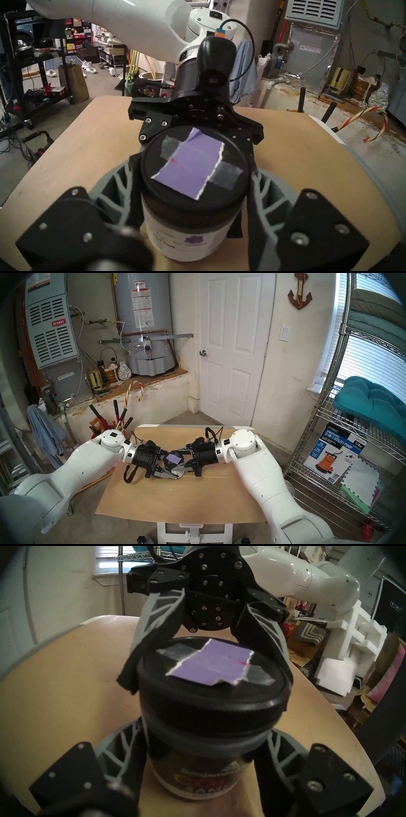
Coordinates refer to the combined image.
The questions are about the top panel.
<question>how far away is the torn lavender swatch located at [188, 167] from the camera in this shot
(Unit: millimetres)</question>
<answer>Maybe 100 millimetres.</answer>
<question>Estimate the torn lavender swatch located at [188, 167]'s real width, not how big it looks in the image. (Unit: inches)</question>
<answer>Around 1.1 inches, I'd say.</answer>
